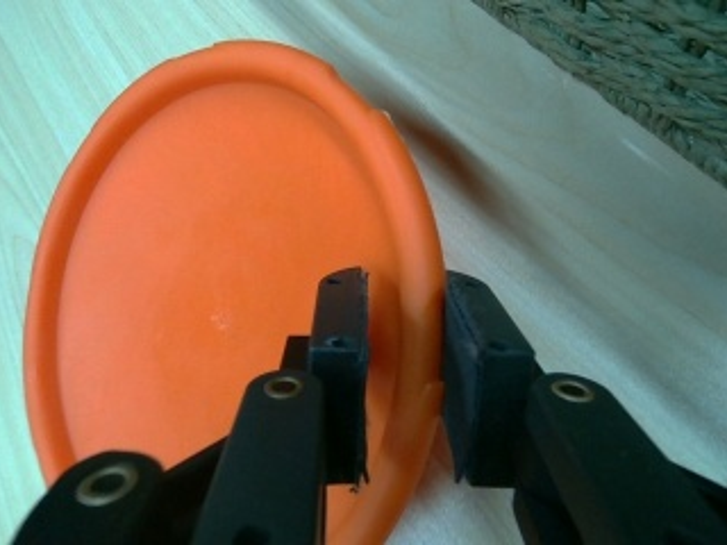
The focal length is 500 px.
Say the depth of the surface at (684,278). Answer in cm. Use a full sentence.
The estimated depth of the surface at (684,278) from the camera is 11.0 cm.
Check if the surface at (480,473) is closer to camera than the surface at (326,223).
yes
Kindly provide the distance between the surface at (684,278) and the surface at (416,478). Answer in cm. Use a full sentence.
The estimated distance from the surface at (416,478) to the surface at (684,278) is 7.4 cm.
I want the one farther from the camera, the surface at (416,478) or the surface at (226,173). Use a full sentence.
Of the surface at (416,478) and the surface at (226,173), the one sitting further away is the surface at (226,173).
At what distance from the camera does the surface at (394,412) appear in cm? Use a full sentence.
The distance from the camera to the surface at (394,412) is 8.7 cm.
At what distance from the camera does the surface at (432,339) appear in cm? Use a full sentence.
In camera coordinates, the surface at (432,339) has a depth of 8.7 cm.
Now find how far the surface at (480,473) is from the surface at (226,173). Answer in cm. Use a full sentence.
distance from the surface at (226,173) to the surface at (480,473) is roughly 10.3 cm
